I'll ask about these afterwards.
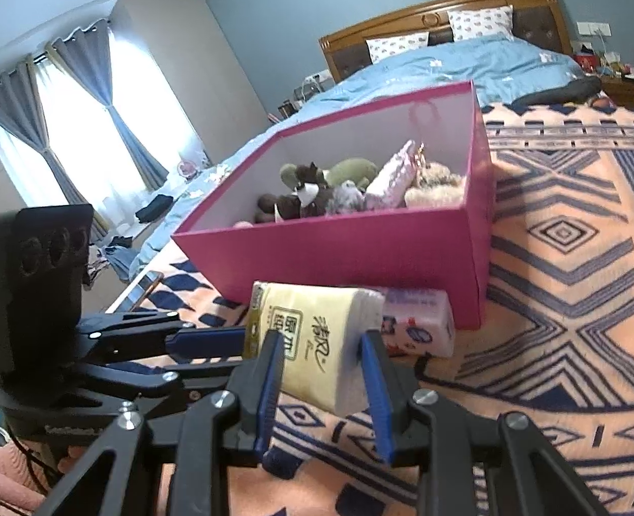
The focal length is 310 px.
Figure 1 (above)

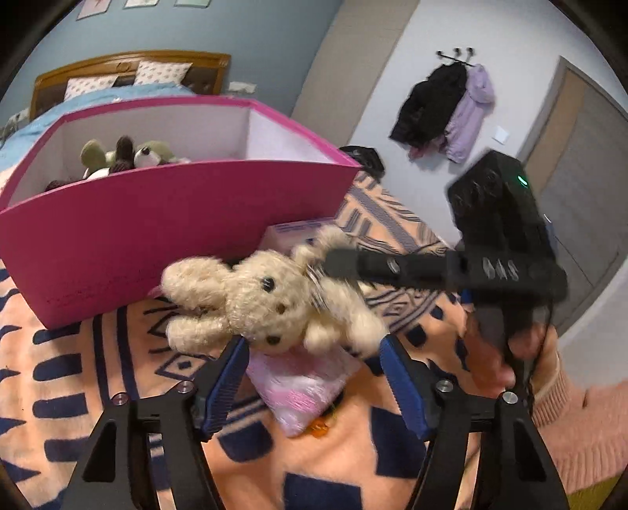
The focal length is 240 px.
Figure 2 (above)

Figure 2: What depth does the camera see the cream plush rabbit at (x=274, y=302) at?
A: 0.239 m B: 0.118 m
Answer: B
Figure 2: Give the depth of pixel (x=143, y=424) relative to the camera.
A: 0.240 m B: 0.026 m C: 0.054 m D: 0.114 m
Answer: C
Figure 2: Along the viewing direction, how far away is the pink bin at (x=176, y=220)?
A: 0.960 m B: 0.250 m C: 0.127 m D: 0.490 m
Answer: C
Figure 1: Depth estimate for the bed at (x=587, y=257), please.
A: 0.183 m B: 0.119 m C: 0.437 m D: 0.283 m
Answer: A
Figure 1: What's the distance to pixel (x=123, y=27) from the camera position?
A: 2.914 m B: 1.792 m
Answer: B
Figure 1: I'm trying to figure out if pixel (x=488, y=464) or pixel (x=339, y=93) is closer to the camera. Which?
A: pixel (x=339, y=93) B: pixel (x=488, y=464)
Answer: B
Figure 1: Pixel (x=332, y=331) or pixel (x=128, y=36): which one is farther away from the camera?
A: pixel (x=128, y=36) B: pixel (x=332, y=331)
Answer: A
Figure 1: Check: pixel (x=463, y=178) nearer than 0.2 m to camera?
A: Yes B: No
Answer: B
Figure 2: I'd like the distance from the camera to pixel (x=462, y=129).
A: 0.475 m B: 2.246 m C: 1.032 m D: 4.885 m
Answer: C
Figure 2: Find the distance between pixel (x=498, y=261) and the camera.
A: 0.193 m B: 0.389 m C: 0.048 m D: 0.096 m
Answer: D
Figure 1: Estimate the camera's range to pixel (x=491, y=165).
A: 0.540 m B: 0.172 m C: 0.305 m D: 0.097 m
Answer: C
